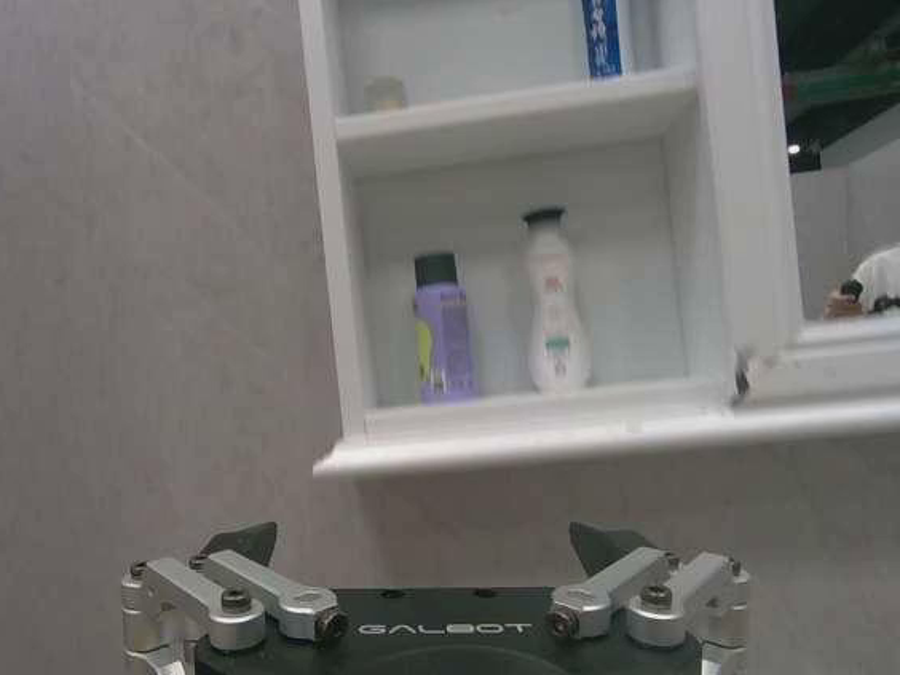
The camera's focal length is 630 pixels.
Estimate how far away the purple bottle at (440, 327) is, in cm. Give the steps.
True size ≈ 4.0 cm
Edges: (417, 330), (467, 324)
Size in pixels = √((467 - 417)² + (330 - 324)²) = 50 px
Depth = focal length · true size / size in pixels = 630 · 4.0 / 50 = 50.4 cm
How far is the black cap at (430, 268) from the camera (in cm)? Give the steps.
True size ≈ 3.3 cm
Edges: (414, 270), (456, 266)
Size in pixels = √((456 - 414)² + (270 - 266)²) = 42 px
Depth = focal length · true size / size in pixels = 630 · 3.3 / 42 = 49.5 cm
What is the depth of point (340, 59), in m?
0.537
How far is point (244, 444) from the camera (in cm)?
59.3
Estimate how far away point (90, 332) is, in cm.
60.9
